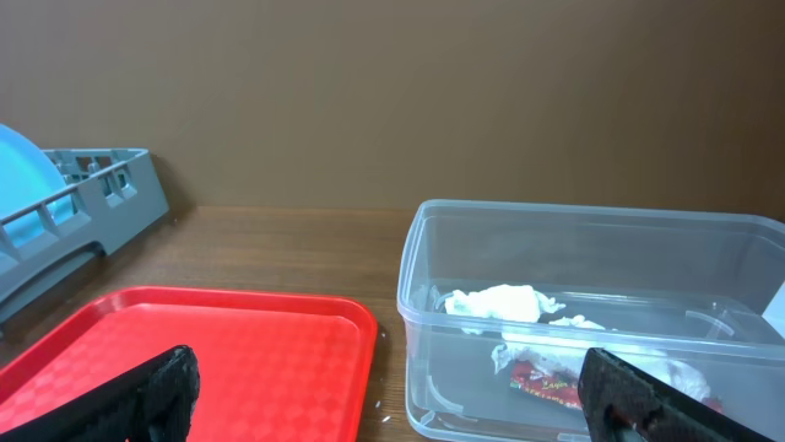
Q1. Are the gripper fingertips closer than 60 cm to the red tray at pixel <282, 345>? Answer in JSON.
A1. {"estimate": true}

